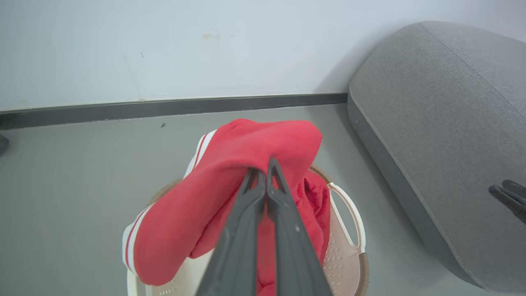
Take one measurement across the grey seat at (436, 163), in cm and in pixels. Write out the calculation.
Actual span ~ 51.1 cm
Edge pixels: (436, 21), (436, 257)
Span in the image = 257 - 21 = 236 px
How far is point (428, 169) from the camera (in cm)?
39.7
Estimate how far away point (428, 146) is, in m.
0.39
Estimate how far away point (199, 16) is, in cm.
33.8
